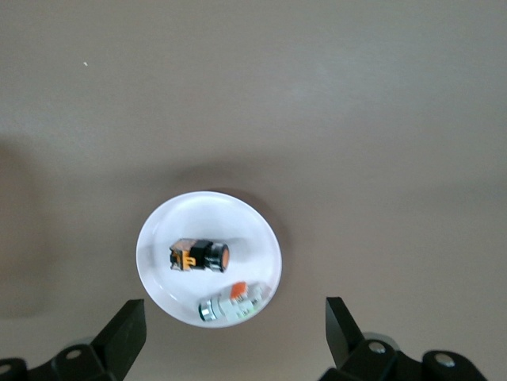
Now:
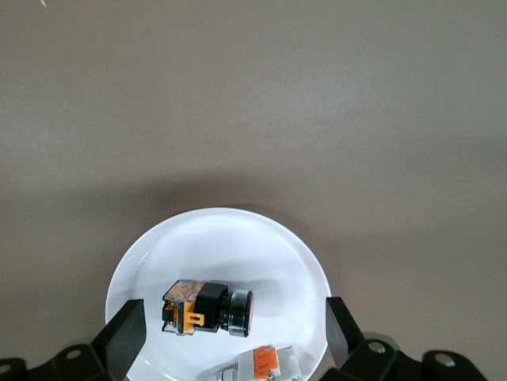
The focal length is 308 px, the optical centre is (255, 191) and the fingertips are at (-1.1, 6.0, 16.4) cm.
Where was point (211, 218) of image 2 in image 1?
[201, 198]
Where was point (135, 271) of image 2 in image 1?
[153, 232]
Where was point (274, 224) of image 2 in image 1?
[244, 204]
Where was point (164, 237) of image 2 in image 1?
[170, 211]
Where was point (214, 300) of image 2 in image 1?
[201, 249]
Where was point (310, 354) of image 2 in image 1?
[270, 287]
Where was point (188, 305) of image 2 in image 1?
[185, 253]
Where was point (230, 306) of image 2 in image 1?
[211, 253]
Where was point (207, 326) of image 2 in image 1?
[198, 266]
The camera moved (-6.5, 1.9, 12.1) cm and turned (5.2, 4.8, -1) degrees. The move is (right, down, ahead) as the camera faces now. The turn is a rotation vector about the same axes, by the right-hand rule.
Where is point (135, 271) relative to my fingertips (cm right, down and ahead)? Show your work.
Same point in image 1: (153, 232)
Lens distortion: small
Without the rotation = (153, 232) rotated by (-5.2, -4.8, 1) degrees = (120, 261)
Shift in x = 120 - 135 = -15 px
Pixels from centre = 120 - 255 = -135 px
Depth = (focal length * move right - pixels from centre * move ahead) / shift = (308 * (-6.5) - (-135) * 12.1) / (-15) = (-2002 - (-1633.5)) / (-15) = -368.5 / (-15) = 24.6 cm
Right of the camera = (x - centre x) * depth / focal length = (135 - 255) * 24.6 / 308 = -9.6 cm
Down from the camera = (y - centre y) * depth / focal length = (271 - 191) * 24.6 / 308 = 6.4 cm
Offset = (right, down, depth) - fingertips = (-9.6, 6.4, 24.6) - (-1.1, 6.0, 16.4) = (-8.5, 0.4, 8.2) cm
Between the fingers? no
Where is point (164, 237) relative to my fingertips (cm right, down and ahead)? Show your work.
Same point in image 1: (170, 211)
Lens distortion: small
Without the rotation = (170, 211) rotated by (-5.2, -4.8, 1) degrees = (140, 238)
Shift in x = 140 - 164 = -24 px
Pixels from centre = 140 - 255 = -115 px
Depth = (focal length * move right - pixels from centre * move ahead) / shift = (308 * (-6.5) - (-115) * 12.1) / (-24) = (-2002 - (-1391.5)) / (-24) = -610.5 / (-24) = 25.4 cm
Right of the camera = (x - centre x) * depth / focal length = (164 - 255) * 25.4 / 308 = -7.5 cm
Down from the camera = (y - centre y) * depth / focal length = (237 - 191) * 25.4 / 308 = 3.8 cm
Offset = (right, down, depth) - fingertips = (-7.5, 3.8, 25.4) - (-1.1, 6.0, 16.4) = (-6.4, -2.2, 9.0) cm
Between the fingers? no
